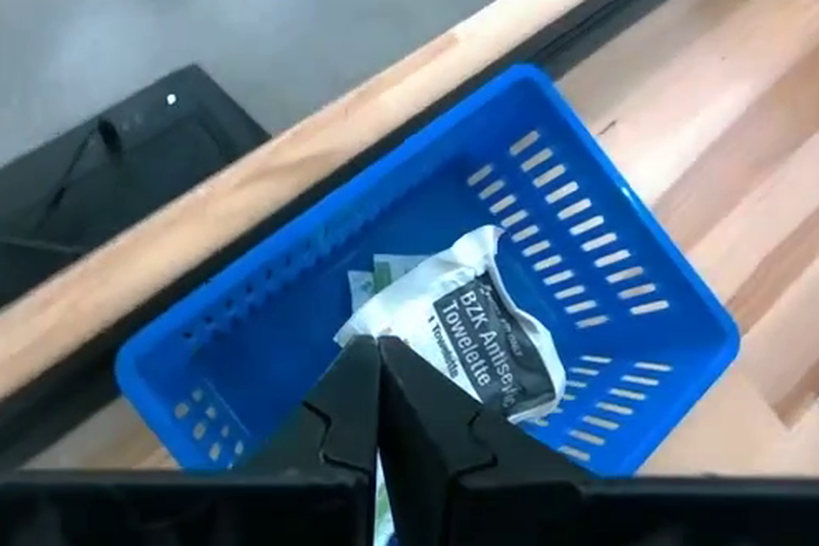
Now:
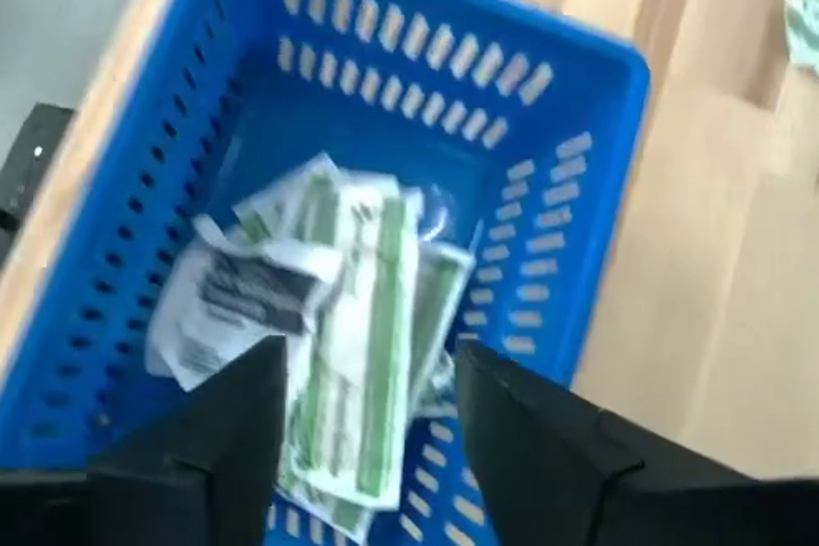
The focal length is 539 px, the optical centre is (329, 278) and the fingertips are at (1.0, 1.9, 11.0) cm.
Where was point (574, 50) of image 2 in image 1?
[697, 303]
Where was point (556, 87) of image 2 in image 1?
[664, 317]
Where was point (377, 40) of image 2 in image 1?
[556, 209]
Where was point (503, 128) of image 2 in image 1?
[602, 321]
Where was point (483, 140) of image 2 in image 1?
[579, 319]
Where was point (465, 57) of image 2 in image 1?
[611, 260]
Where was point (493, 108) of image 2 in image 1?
[604, 305]
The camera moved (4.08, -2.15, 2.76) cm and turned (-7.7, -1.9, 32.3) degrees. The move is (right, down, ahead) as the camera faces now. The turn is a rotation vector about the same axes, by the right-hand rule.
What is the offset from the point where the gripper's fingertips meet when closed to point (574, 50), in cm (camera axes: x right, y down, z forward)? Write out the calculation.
Match in image 1: (697, 303)
Lens distortion: small
With the camera's turn undone = (697, 303) rotated by (7.7, 1.9, -32.3) degrees = (667, 17)
Shift in x = 667 − 574 = 93 px
Pixels from centre = 667 − 329 = 338 px
Depth = (focal length × move right − pixels from centre × move ahead) ÷ shift = (539 × 4.08 − 338 × 2.76) ÷ 93 = (2199.12 − 932.88) ÷ 93 = 1266.24 ÷ 93 = 13.6 cm
Right of the camera = (x − centre x) × depth ÷ focal length = (574 − 329) × 13.6 ÷ 539 = 6.2 cm
Down from the camera = (y − centre y) × depth ÷ focal length = (50 − 278) × 13.6 ÷ 539 = -5.8 cm
Offset = (right, down, depth) − fingertips = (6.2, -5.8, 13.6) − (1.0, 1.9, 11.0) = (5.2, -7.7, 2.6) cm
Between the fingers? no
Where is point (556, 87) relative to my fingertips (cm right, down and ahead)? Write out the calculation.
Match in image 1: (664, 317)
Lens distortion: small
With the camera's turn undone = (664, 317) rotated by (7.7, 1.9, -32.3) degrees = (644, 50)
Shift in x = 644 − 556 = 88 px
Pixels from centre = 644 − 329 = 315 px
Depth = (focal length × move right − pixels from centre × move ahead) ÷ shift = (539 × 4.08 − 315 × 2.76) ÷ 88 = (2199.12 − 869.4) ÷ 88 = 1329.72 ÷ 88 = 15.1 cm
Right of the camera = (x − centre x) × depth ÷ focal length = (556 − 329) × 15.1 ÷ 539 = 6.4 cm
Down from the camera = (y − centre y) × depth ÷ focal length = (87 − 278) × 15.1 ÷ 539 = -5.4 cm
Offset = (right, down, depth) − fingertips = (6.4, -5.4, 15.1) − (1.0, 1.9, 11.0) = (5.4, -7.3, 4.1) cm
Between the fingers? no
